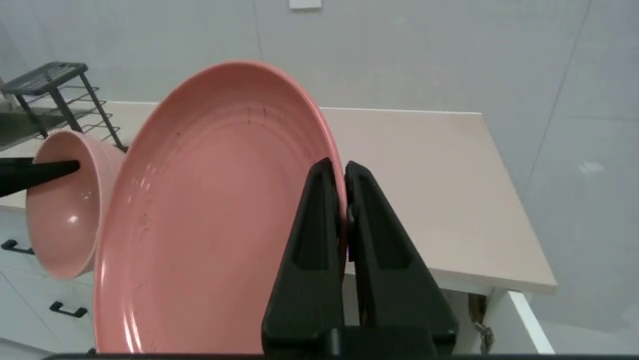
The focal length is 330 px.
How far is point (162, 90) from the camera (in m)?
1.080
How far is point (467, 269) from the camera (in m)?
0.433
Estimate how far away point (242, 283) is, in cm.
15.6
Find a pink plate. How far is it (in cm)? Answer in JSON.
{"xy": [209, 220], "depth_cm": 17.5}
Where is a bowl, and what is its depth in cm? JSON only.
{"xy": [61, 204], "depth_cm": 36.6}
